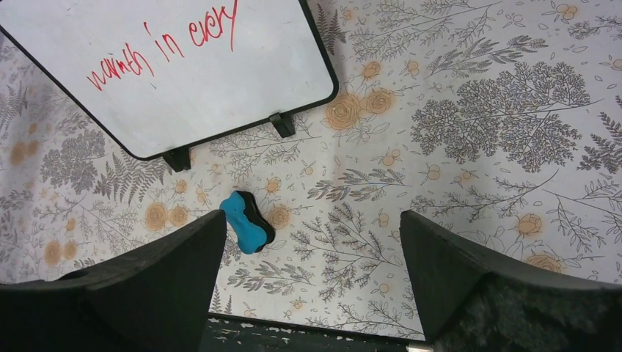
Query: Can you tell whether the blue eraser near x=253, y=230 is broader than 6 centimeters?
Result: no
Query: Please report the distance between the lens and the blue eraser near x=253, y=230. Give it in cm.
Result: 35.0 centimeters
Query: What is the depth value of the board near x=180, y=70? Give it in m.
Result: 0.328 meters
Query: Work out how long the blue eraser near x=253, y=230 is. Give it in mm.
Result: 72 millimeters
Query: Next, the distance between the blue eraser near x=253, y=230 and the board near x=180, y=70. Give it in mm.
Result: 186 millimeters
